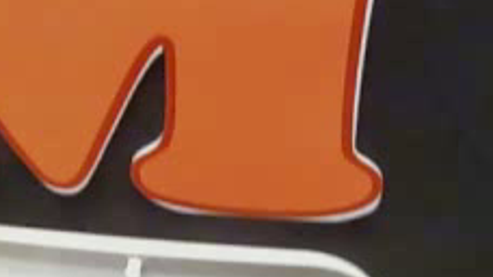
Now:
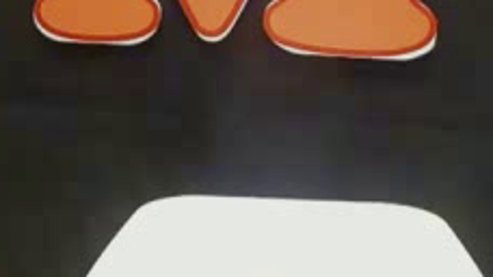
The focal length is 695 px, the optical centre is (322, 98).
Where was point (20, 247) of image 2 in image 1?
out of view
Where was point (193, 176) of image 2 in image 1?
out of view
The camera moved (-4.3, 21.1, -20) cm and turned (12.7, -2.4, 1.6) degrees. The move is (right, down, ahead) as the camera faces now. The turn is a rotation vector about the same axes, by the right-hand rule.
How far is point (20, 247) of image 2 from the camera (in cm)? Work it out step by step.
In image 1: out of view, so can't triangulate
Depth by eye ≈ 66.4 cm
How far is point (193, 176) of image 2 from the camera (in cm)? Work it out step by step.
In image 1: out of view, so can't triangulate
Depth by eye ≈ 62.9 cm
